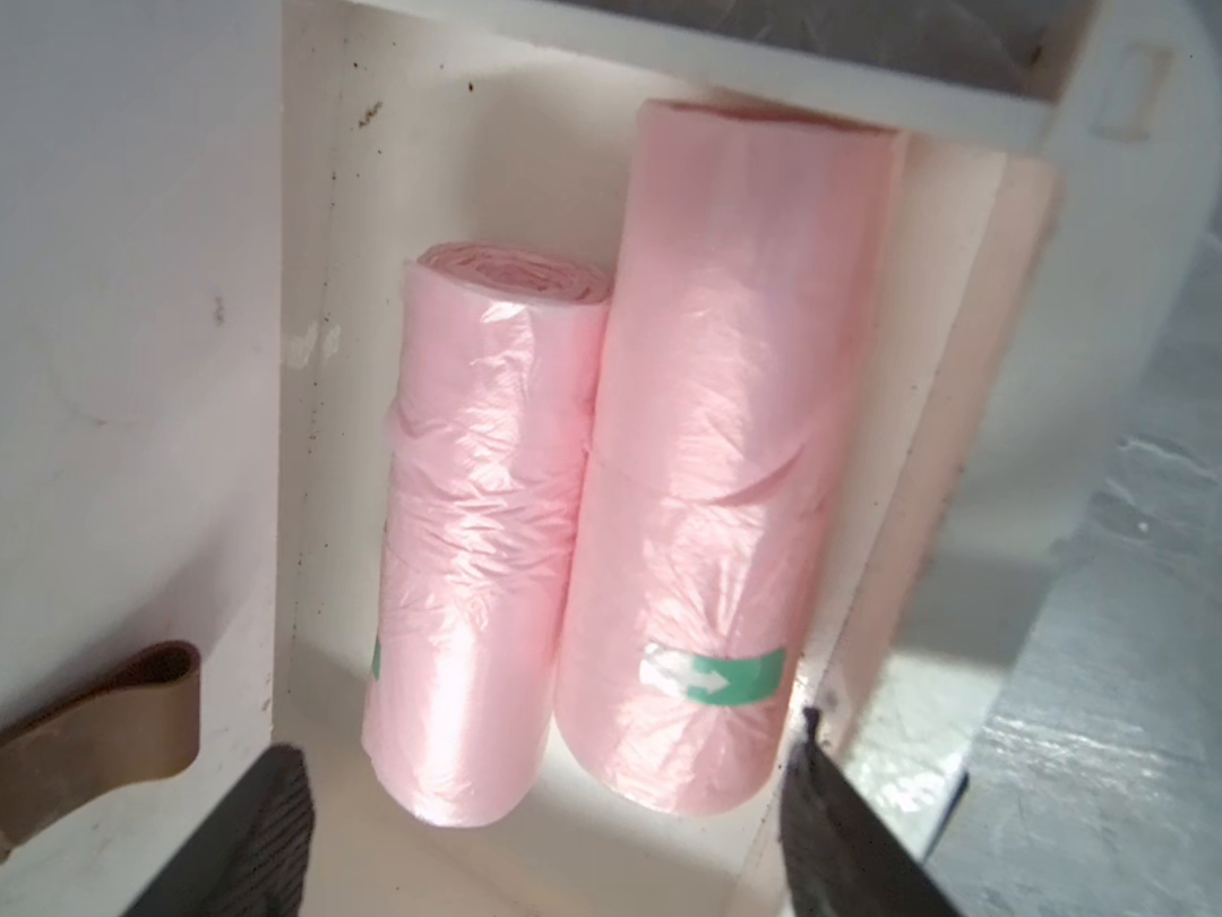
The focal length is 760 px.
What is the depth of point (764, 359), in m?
0.127
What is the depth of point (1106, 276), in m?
0.084
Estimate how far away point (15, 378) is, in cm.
10.4
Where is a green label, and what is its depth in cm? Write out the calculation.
Pixel: (711, 677)
Endpoints: (640, 674), (780, 679)
Apparent size = sqrt((780 - 640)^2 + (679 - 674)^2) = 140 px
Physical size: about 2.7 cm
Distance = focal length * physical size / apparent size = 760 * 2.7 / 140 = 14.7 cm
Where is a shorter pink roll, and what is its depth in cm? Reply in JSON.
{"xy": [484, 513], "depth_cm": 16.2}
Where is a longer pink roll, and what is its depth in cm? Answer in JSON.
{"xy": [722, 417], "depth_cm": 13.2}
